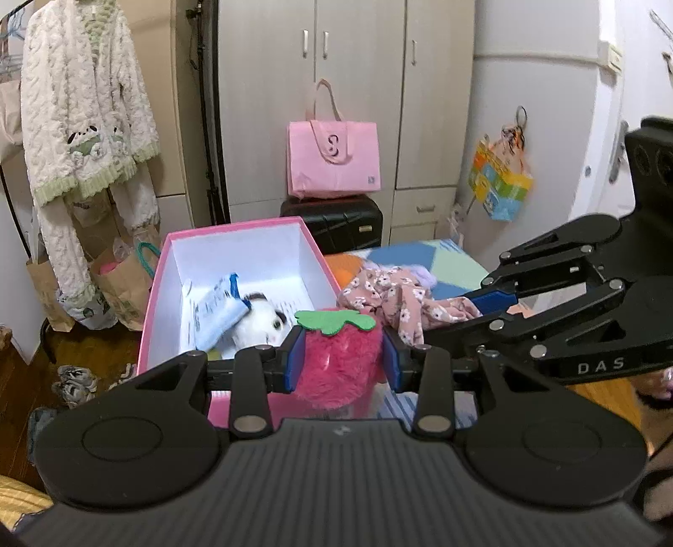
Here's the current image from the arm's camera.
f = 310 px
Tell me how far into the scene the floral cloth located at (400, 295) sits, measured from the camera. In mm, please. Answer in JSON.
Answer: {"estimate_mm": 161}
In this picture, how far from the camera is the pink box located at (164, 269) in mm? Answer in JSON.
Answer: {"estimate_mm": 358}
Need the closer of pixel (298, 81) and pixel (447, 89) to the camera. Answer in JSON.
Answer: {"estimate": "pixel (298, 81)"}
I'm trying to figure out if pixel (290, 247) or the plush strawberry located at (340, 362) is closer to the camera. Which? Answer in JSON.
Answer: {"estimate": "plush strawberry located at (340, 362)"}
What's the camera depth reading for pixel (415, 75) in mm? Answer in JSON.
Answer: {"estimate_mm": 1050}
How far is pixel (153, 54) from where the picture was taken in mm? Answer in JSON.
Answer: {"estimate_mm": 807}
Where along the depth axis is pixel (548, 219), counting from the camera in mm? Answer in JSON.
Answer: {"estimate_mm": 877}
